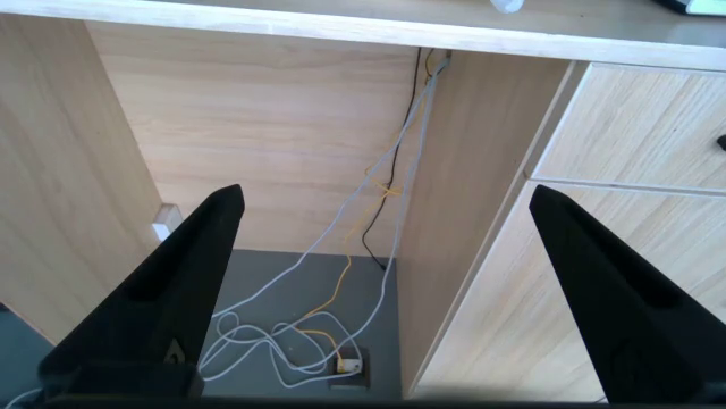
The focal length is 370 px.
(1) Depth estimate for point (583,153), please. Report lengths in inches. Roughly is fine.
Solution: 14in
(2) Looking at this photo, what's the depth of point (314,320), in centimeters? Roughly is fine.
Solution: 118cm
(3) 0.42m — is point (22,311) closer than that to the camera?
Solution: No
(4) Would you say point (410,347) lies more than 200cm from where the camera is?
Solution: No
